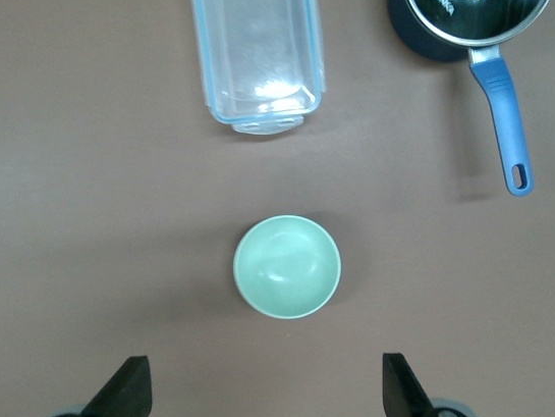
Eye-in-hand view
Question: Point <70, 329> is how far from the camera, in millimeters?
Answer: The camera is 566 mm from point <70, 329>.

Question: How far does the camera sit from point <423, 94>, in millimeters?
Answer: Close to 521 mm.

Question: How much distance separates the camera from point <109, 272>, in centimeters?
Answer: It's 55.6 cm away.

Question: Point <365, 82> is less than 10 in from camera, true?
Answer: no

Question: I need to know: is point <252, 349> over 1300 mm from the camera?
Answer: no

